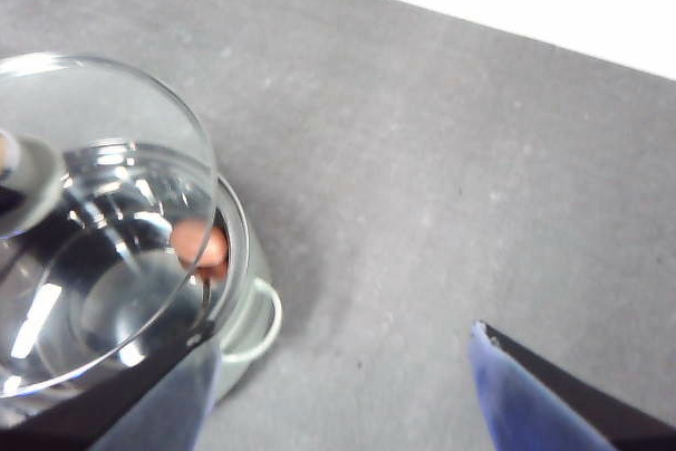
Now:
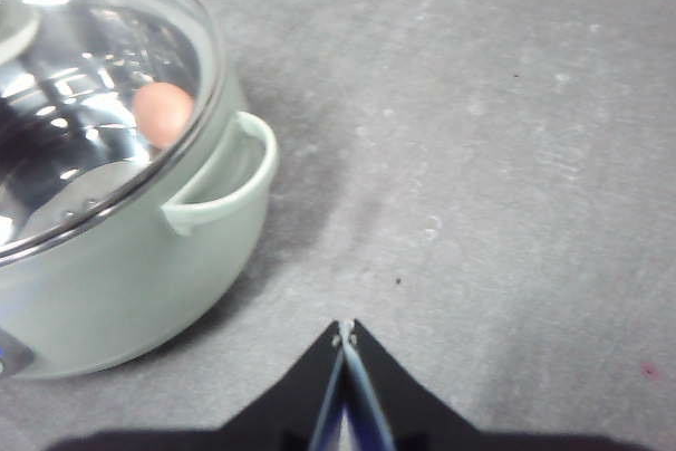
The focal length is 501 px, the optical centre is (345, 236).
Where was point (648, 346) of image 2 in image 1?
hidden
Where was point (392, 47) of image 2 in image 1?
[368, 156]
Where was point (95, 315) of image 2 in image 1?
hidden
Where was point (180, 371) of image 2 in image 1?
[208, 426]
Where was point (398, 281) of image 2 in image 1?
[359, 365]
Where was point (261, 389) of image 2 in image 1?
[263, 442]
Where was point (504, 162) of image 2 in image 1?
[443, 270]
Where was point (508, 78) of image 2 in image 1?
[454, 194]
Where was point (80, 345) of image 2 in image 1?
hidden
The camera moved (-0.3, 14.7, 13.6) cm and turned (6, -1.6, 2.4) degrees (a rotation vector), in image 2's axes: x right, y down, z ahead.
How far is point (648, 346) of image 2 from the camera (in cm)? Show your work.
In image 1: hidden, so can't triangulate
Estimated depth ≈ 30.8 cm
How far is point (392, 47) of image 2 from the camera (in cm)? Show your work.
In image 1: (368, 156)
Lens distortion: small
Without the rotation = (368, 156) rotated by (-6, 1.6, -2.4) degrees = (379, 208)
Disparity in y = 208 − 47 = 161 px
Pixels from centre = 208 − 236 = -28 px
Depth = (focal length × move down − pixels from centre × move ahead) ÷ disparity = (501 × 14.7 − (-28) × 13.6) ÷ 161 = (7364.7 − (-380.8)) ÷ 161 = 7745.5 ÷ 161 = 48.1 cm
